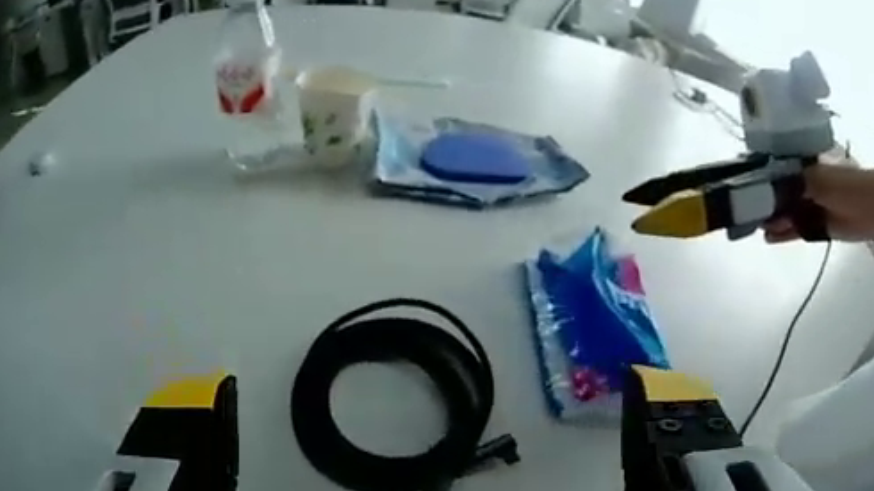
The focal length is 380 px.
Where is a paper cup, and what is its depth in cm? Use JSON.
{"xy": [336, 97], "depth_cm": 29.1}
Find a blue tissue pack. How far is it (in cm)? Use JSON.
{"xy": [550, 174], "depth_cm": 37.5}
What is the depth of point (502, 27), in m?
0.957
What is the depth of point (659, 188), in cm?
27.2
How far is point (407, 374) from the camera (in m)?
0.209
